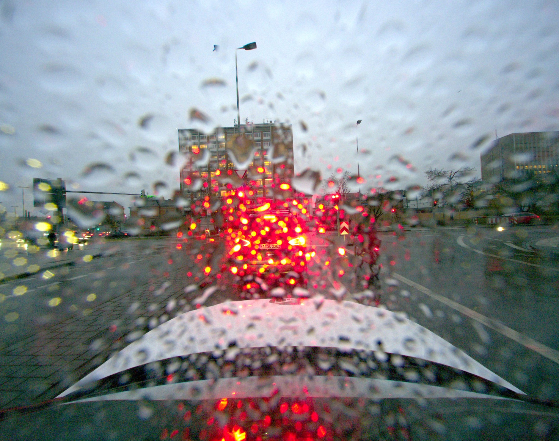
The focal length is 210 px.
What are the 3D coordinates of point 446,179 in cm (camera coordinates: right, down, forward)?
(3585, -854, 4597)

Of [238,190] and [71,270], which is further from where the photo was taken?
[238,190]

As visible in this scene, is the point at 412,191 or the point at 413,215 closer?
the point at 413,215

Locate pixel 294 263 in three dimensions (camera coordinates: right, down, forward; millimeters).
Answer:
(249, 1010, 4820)

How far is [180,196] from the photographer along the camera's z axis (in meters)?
78.1

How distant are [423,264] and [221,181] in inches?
422

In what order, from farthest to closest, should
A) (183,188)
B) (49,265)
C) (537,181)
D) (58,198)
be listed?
(183,188) → (537,181) → (58,198) → (49,265)

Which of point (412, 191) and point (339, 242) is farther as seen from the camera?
point (412, 191)

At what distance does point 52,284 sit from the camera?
5958 mm

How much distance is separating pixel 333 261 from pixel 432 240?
6160 millimetres

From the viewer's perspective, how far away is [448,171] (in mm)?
46132

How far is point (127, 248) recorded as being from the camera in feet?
168

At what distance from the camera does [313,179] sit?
15784 mm

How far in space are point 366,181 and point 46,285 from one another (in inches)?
532

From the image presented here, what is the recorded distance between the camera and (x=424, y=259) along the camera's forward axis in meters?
7.64

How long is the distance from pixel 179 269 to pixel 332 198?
9138mm

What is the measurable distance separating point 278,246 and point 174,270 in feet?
11.5

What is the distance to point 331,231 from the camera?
12568mm

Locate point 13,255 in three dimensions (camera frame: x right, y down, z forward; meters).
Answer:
(-19.56, 2.62, 15.15)

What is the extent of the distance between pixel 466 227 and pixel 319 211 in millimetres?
19222

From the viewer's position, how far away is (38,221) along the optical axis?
54.0 m

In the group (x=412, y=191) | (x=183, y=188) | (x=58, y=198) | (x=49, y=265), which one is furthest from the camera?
(x=183, y=188)

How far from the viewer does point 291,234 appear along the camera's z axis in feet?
16.0
